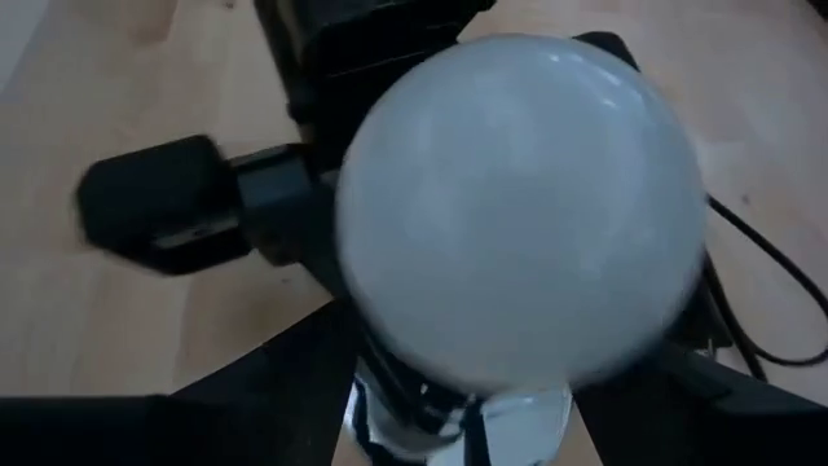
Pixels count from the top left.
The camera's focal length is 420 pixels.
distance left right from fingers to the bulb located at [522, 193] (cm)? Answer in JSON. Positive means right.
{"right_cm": 0.5}

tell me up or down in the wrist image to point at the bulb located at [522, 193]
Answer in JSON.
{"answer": "up"}

